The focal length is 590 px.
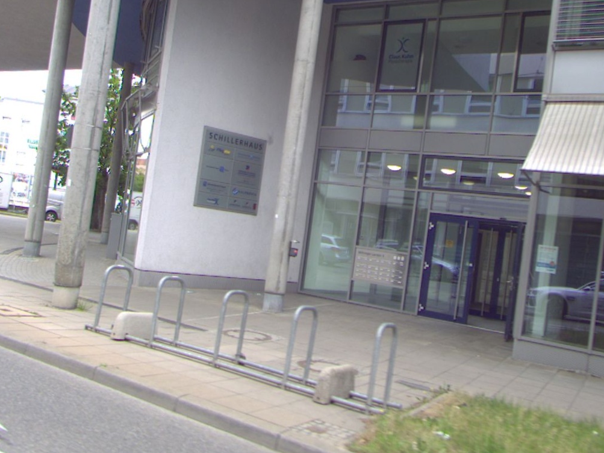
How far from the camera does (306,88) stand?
11200mm

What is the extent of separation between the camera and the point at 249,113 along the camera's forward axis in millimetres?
13708

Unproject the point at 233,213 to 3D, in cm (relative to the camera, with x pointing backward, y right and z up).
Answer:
(-1365, -157, 29)

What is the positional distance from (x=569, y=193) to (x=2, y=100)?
6258 centimetres

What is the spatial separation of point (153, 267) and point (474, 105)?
7700mm

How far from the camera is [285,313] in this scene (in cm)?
1125

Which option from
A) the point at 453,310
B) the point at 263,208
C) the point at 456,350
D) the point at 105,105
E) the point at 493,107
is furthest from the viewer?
the point at 453,310

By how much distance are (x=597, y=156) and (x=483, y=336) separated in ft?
14.9

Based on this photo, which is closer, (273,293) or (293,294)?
(273,293)

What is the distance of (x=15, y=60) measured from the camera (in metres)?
26.1

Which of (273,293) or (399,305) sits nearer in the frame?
(273,293)

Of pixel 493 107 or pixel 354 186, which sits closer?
pixel 493 107

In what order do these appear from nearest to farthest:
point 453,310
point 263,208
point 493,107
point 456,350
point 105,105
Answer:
point 105,105 < point 456,350 < point 493,107 < point 263,208 < point 453,310

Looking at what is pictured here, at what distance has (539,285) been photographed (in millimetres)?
9966

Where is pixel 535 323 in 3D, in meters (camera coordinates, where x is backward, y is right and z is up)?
(-9.97, 3.92, -1.58)

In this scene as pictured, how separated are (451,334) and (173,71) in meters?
7.68

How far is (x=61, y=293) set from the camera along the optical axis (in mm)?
8658

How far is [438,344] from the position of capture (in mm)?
10023

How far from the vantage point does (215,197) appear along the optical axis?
1333 centimetres

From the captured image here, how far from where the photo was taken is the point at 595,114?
886cm

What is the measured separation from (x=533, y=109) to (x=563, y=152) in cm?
427

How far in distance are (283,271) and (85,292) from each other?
11.9 ft

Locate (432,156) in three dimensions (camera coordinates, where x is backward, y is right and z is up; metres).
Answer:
(-13.33, 2.95, 1.51)
